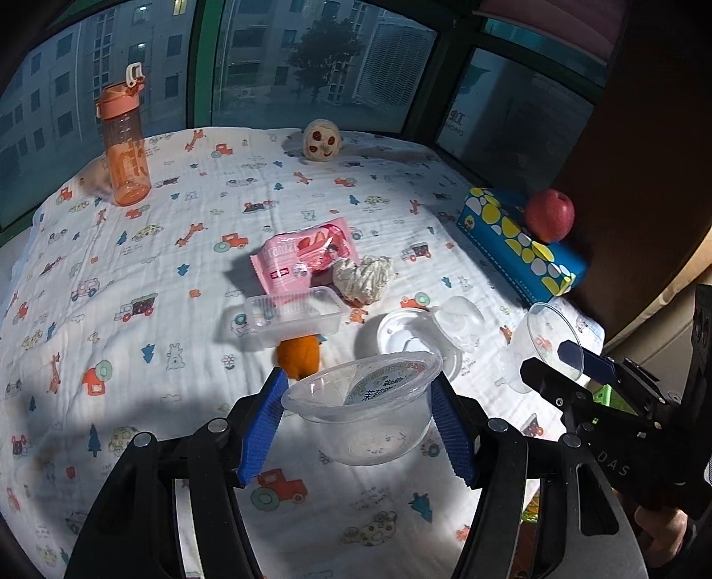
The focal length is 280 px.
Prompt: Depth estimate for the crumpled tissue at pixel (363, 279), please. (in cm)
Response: The depth is 26.7 centimetres.

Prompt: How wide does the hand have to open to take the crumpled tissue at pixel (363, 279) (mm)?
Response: 56 millimetres wide.

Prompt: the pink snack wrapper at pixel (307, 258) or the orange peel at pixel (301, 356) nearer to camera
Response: The orange peel is closer to the camera.

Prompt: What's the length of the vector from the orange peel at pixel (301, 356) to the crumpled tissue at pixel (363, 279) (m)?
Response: approx 0.096 metres

